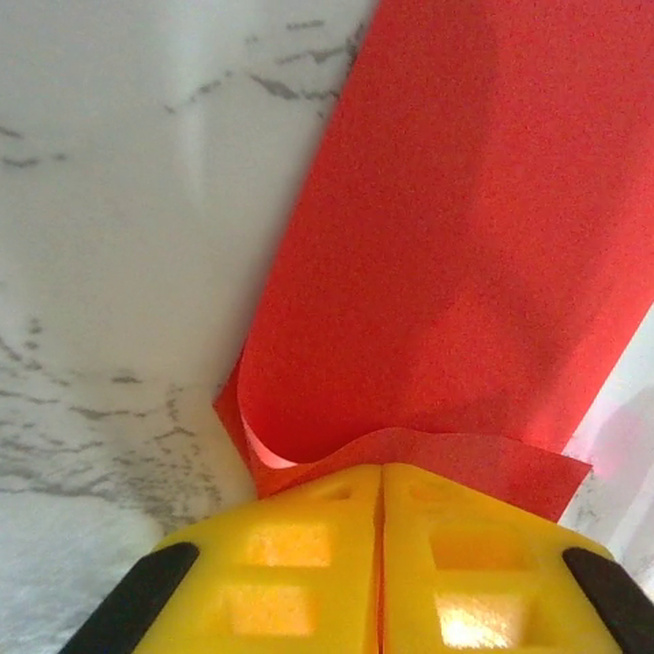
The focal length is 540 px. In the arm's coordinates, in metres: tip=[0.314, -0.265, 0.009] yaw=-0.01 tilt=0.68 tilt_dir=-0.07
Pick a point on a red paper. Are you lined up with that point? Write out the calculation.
Red paper: at (526, 157)
Spot straight below the gripper: (379, 490)
Gap right in the image ≈ 0.026 m
Gap up in the image ≈ 0.054 m
Image right, in the arm's axes = (cos(yaw), sin(yaw)) = (cos(-0.01), sin(-0.01)) = (1.000, -0.010)
Image up, in the arm's axes = (-sin(yaw), cos(yaw)) = (0.010, 1.000)
Move = gap right · image right + gap up · image up = 0.026 · (1.000, -0.010) + 0.054 · (0.010, 1.000) = (0.027, 0.054) m
Goal = tip + move = (0.314, -0.265) + (0.027, 0.054) = (0.341, -0.211) m
Length of the move = √(0.027² + 0.054²) = 0.060 m
Lined up (within 0.02 m)? 0.060 ≥ 0.02, so no
